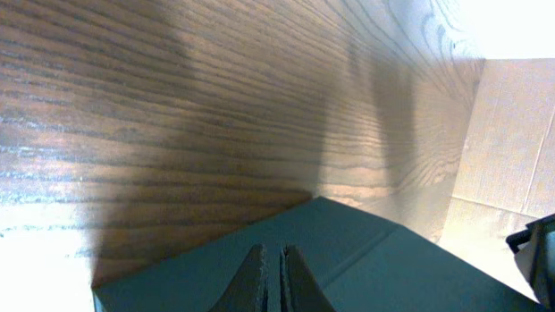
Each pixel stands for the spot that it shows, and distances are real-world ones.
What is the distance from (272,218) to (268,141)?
66 mm

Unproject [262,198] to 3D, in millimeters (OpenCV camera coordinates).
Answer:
(-12, 35, 235)

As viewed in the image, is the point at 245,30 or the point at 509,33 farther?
the point at 509,33

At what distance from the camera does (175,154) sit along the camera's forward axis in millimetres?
169

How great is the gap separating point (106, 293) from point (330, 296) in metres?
0.118

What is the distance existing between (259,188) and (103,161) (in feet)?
0.382

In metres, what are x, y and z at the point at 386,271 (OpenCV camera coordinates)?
(0.070, 0.074, 0.186)

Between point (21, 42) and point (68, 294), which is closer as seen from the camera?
point (21, 42)

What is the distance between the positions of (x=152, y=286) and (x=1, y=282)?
62 mm

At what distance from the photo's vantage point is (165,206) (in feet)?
0.564

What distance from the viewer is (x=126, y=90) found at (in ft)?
0.467

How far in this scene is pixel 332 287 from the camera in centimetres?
16.6

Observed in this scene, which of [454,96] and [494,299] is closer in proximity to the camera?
[494,299]

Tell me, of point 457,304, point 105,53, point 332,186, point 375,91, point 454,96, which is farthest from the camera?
point 454,96

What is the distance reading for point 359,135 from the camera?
340 millimetres

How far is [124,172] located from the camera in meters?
0.150

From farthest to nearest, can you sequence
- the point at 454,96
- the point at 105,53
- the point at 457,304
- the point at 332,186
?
the point at 454,96
the point at 332,186
the point at 457,304
the point at 105,53

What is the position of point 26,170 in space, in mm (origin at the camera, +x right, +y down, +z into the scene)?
(-105, 6, 120)

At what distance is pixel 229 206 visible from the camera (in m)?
0.210

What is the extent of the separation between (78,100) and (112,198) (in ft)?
0.165

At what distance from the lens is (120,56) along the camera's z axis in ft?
0.450

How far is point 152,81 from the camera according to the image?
15.1 cm

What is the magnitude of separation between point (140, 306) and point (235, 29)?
164 millimetres
